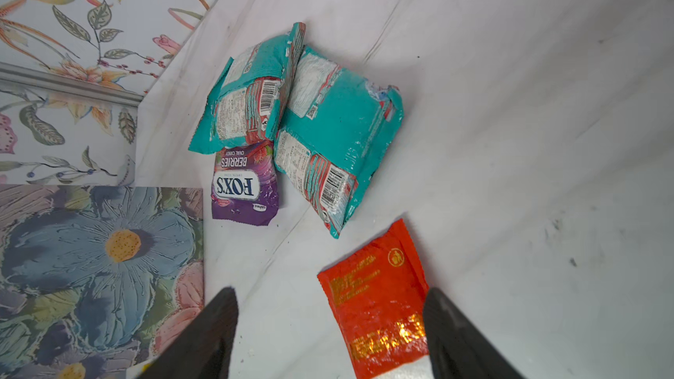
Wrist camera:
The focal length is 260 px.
**Question:** Reading the image line by line, starting at the top like a page of text, which of the purple packet at pixel (x=244, y=180) or the teal packet at pixel (x=343, y=115) comes earlier?
**Answer:** the teal packet

**Question:** Considering only the purple packet at pixel (x=244, y=180) and the teal packet at pixel (x=343, y=115), is the purple packet at pixel (x=244, y=180) in the foreground or the background?
**Answer:** the background

**Question:** Raising the minimum range of a depth filter until one of the teal packet at pixel (x=343, y=115) or the purple packet at pixel (x=244, y=180) is dropped, which goes first?
**Answer:** the teal packet

